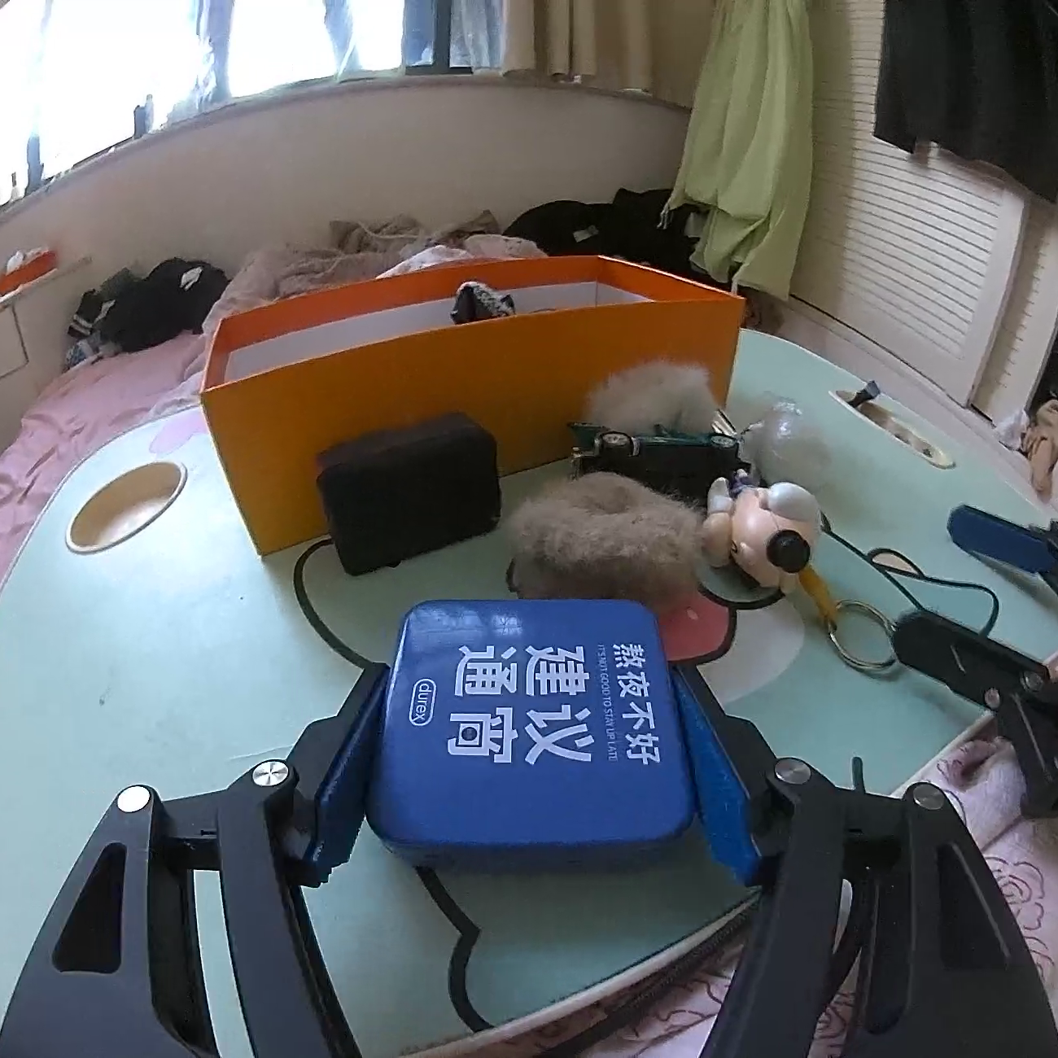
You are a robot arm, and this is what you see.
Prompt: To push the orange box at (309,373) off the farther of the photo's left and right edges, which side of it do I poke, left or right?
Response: left

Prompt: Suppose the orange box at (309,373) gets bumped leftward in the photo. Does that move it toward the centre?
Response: no

